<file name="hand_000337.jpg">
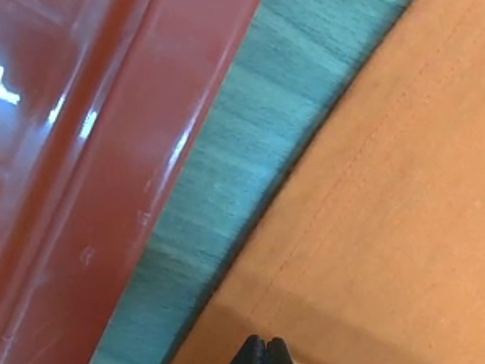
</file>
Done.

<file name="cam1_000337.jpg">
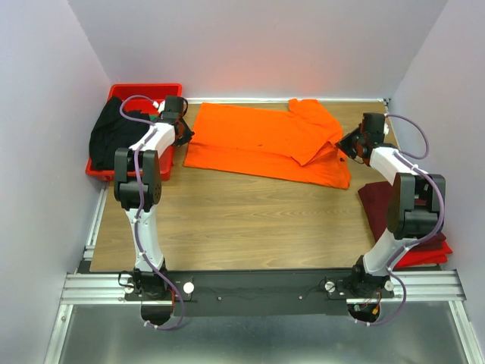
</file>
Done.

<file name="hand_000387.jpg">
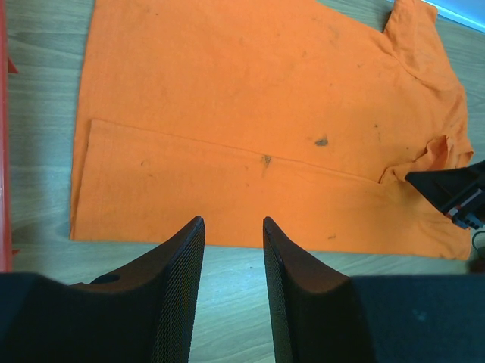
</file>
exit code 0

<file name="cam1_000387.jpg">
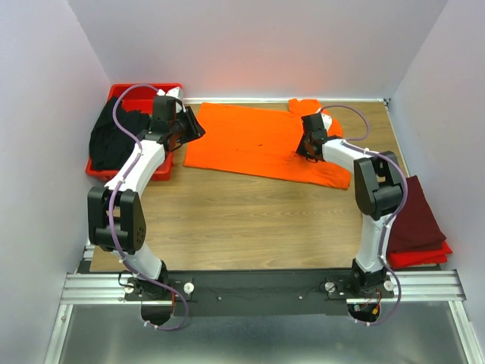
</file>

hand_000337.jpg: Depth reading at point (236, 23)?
9.5 centimeters
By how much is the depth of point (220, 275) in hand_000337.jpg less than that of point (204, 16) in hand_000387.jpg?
14.0 centimeters
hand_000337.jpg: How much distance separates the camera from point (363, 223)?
18.6 centimeters
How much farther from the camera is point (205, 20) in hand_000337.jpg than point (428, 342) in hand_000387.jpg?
6.5 centimeters
